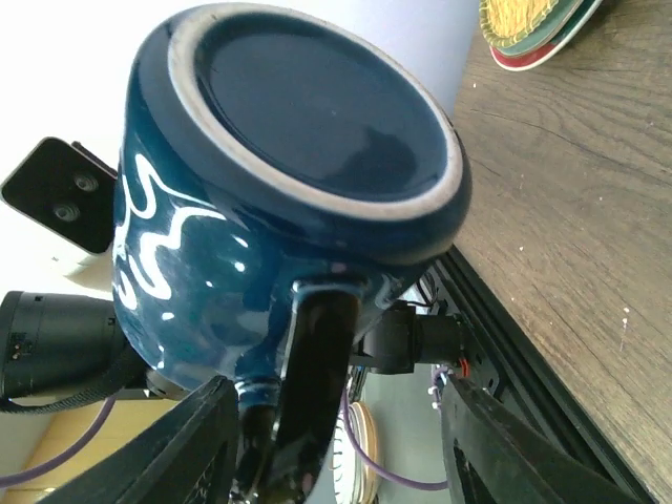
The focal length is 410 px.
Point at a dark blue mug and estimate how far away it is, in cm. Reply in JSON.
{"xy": [295, 181], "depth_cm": 7.6}
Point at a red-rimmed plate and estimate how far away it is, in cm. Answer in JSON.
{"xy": [515, 63], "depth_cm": 41.9}
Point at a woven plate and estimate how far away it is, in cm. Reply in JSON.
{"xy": [507, 20], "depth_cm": 41.9}
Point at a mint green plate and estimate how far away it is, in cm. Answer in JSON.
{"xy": [559, 16], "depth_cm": 34.7}
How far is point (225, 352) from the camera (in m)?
0.10
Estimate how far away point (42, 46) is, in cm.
56.5
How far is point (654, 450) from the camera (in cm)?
27.4
